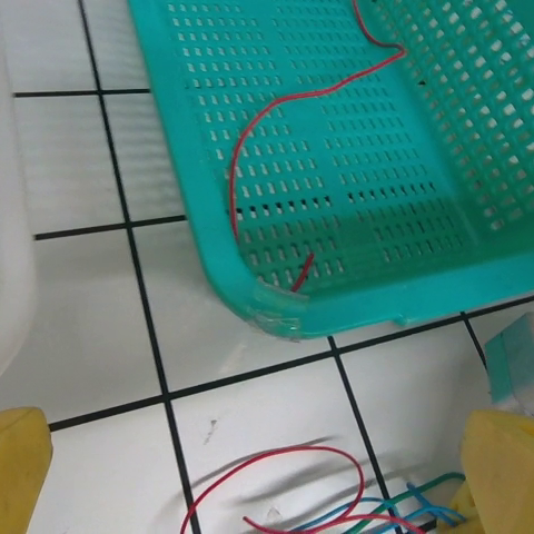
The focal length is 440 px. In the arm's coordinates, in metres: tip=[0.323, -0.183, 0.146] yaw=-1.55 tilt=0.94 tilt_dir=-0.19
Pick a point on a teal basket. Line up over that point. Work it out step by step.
Teal basket: pixel (441, 184)
Where the gripper would land: (174, 459)
Offset right in the picture ≈ 0.181 m
Offset up in the picture ≈ 0.190 m
Picture right, in the arm's axes = (cos(yaw), sin(yaw)) = (cos(-1.55), sin(-1.55)) = (0.021, -1.000)
Picture up, in the arm's axes = (-sin(yaw), cos(yaw)) = (1.000, 0.021)
Move = offset right × picture right + offset up × picture up = 0.181 × (0.021, -1.000) + 0.190 × (1.000, 0.021) = (0.194, -0.177) m
Goal = tip + move = (0.323, -0.183) + (0.194, -0.177) = (0.517, -0.360) m
Length of the move = √(0.194² + (-0.177)²) = 0.263 m
Lined up to begin with (within 0.02 m)? 0.263 ≥ 0.02, so no
